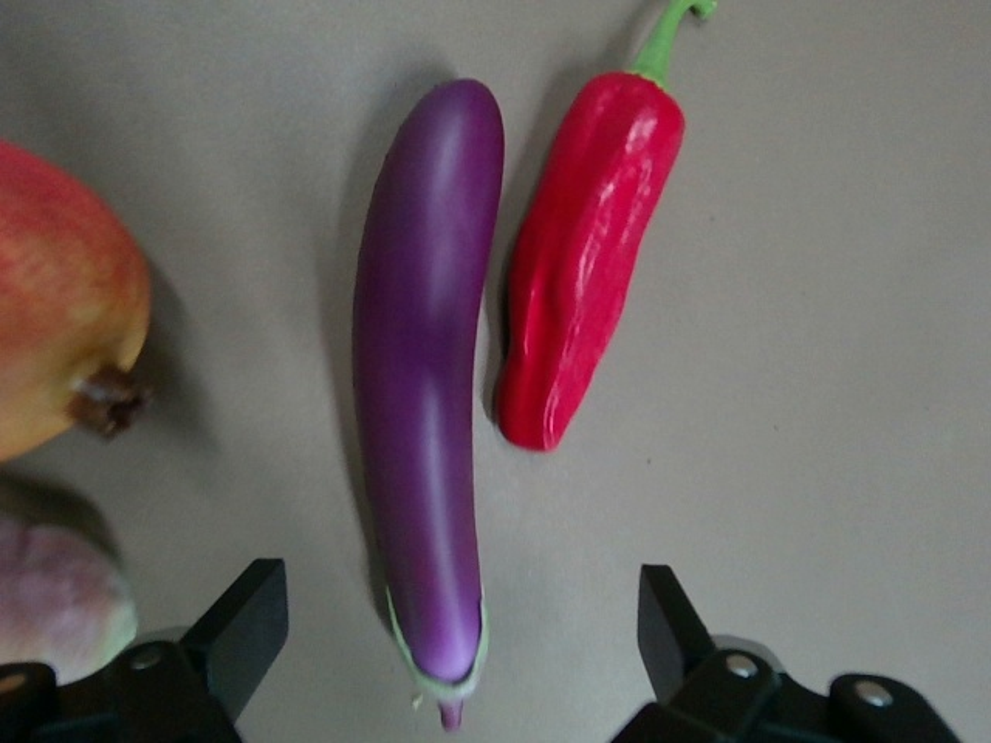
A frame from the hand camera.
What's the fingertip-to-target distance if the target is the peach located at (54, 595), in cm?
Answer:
11.6 cm away.
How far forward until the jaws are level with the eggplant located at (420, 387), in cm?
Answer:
About 3.1 cm.
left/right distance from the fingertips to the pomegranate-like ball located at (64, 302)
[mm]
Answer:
Best guess: 78 mm left.
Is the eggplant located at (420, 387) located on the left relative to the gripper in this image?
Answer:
yes
